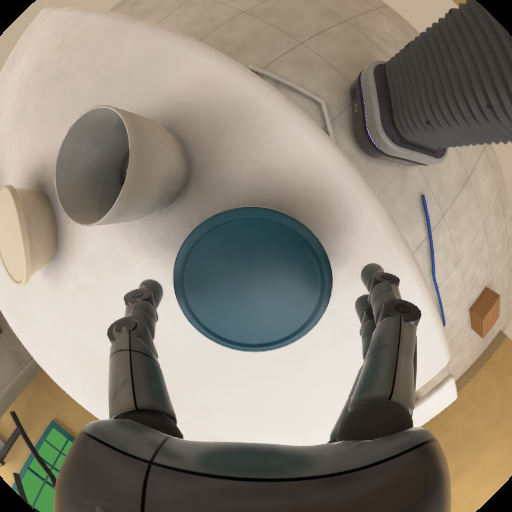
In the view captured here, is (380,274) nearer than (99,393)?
Yes

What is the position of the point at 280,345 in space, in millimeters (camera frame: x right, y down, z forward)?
(16, 59, 124)

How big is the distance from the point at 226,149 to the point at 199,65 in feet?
0.29

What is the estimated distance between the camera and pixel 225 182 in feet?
0.48

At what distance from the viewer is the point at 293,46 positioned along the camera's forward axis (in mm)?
664

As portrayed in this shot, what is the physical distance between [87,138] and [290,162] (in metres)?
0.15

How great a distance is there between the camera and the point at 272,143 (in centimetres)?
13.7

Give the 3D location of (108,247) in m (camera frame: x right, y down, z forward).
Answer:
(-0.148, -0.009, 0.167)

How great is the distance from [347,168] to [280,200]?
6.2 centimetres

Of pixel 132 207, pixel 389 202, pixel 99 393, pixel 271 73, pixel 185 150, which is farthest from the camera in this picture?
pixel 389 202

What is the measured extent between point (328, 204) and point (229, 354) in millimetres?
176

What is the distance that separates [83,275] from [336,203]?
0.907 ft

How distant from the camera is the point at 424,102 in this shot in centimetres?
35.7

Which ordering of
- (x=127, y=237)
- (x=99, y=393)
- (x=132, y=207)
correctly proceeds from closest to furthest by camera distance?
(x=132, y=207)
(x=127, y=237)
(x=99, y=393)

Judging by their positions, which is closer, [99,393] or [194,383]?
[194,383]

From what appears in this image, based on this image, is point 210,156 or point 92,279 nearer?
point 210,156

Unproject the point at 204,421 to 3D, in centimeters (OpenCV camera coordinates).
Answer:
(-8.7, 28.0, 25.7)

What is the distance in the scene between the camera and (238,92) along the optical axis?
0.12 m

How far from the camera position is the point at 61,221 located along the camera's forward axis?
0.16 metres

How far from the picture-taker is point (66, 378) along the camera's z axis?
10.86 inches

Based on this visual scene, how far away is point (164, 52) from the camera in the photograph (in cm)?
10.7

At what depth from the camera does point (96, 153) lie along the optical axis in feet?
0.35

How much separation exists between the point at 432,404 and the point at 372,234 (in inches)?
59.16
